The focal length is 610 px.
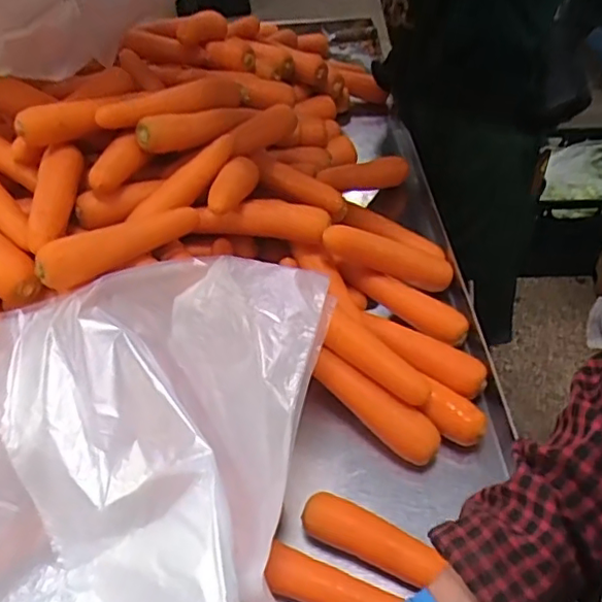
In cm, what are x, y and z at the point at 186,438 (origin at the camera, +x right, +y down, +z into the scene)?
(-9.8, 11.7, 52.2)

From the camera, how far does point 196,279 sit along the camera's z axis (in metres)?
0.570

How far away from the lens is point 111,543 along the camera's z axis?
51.1 cm

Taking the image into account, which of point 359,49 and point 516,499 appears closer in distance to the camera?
point 516,499

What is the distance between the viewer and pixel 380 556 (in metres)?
0.518

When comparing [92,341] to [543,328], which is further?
[543,328]

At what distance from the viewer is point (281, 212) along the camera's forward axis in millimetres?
677

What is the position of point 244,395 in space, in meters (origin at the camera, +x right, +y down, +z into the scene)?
(-0.047, 0.080, 0.517)

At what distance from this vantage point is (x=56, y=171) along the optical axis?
65.4 cm

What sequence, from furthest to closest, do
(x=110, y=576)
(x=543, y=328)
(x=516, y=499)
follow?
(x=543, y=328) > (x=110, y=576) > (x=516, y=499)

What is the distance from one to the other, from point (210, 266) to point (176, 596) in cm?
27.6

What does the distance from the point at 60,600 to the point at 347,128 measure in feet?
2.584

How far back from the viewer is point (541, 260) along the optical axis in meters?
1.794

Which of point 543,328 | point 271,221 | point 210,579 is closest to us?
point 210,579

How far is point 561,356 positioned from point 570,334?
7.7 centimetres

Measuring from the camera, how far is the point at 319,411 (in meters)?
0.634

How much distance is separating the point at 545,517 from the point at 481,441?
239 mm

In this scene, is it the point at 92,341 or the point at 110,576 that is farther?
the point at 92,341

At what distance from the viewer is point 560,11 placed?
1621 mm

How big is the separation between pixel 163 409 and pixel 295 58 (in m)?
0.626

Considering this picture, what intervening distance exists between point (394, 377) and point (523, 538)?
0.244 meters

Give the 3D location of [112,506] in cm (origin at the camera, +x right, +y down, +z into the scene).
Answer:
(-15.7, 17.1, 50.9)

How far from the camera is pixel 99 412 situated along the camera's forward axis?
537mm
